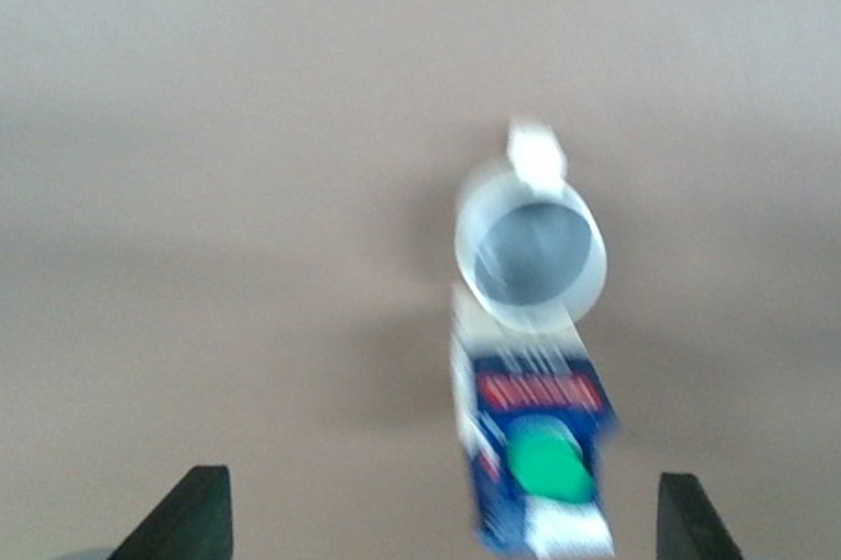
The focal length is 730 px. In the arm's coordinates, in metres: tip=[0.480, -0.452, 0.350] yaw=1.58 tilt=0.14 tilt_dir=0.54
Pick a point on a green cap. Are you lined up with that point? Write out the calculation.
Green cap: at (545, 463)
Where the gripper would land: (439, 221)
Error right in the image ≈ 0.045 m
Error up in the image ≈ -0.075 m
Image right, in the arm's axes = (cos(yaw), sin(yaw)) = (cos(1.58), sin(1.58)) = (-0.009, 1.000)
Image up, in the arm's axes = (-sin(yaw), cos(yaw)) = (-1.000, -0.009)
Move = error right × image right + error up × image up = 0.045 × (-0.009, 1.000) + (-0.075) × (-1.000, -0.009) = (0.075, 0.046) m
Goal = tip + move = (0.480, -0.452) + (0.075, 0.046) = (0.555, -0.406) m
Length of the move = √(0.075² + 0.046²) = 0.088 m
Lined up (within 0.02 m)? 0.088 ≥ 0.02, so no
